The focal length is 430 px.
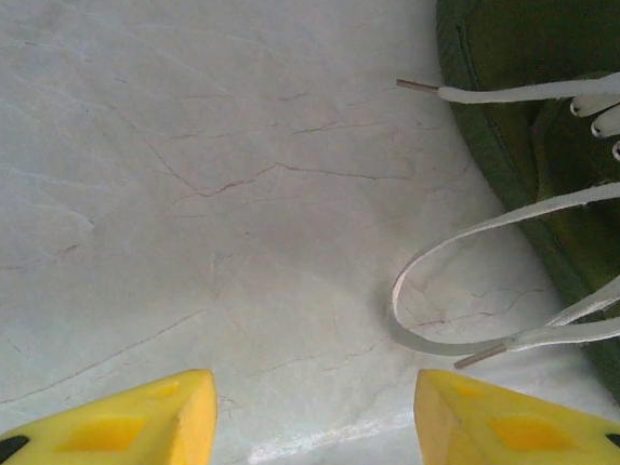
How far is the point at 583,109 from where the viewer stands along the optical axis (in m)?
0.156

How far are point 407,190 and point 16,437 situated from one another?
165mm

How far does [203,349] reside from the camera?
18.2cm

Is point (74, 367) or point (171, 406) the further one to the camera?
point (74, 367)

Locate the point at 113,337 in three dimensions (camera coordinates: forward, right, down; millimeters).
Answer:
(179, -83, 45)

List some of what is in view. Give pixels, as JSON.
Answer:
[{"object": "cream laces", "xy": [397, 300]}]

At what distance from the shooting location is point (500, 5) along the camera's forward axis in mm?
164

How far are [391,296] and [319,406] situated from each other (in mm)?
58

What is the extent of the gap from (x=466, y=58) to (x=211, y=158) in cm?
11.2

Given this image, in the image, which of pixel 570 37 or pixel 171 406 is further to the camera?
pixel 570 37

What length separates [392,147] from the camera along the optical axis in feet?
0.636

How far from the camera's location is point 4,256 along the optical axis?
0.175m

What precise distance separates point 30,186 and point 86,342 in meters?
0.069

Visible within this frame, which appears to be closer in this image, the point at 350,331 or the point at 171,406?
the point at 171,406

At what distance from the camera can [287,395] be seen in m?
0.185

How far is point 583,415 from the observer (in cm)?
6.9

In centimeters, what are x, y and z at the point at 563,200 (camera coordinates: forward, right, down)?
(15.7, 9.5, -1.2)

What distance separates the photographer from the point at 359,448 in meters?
0.188
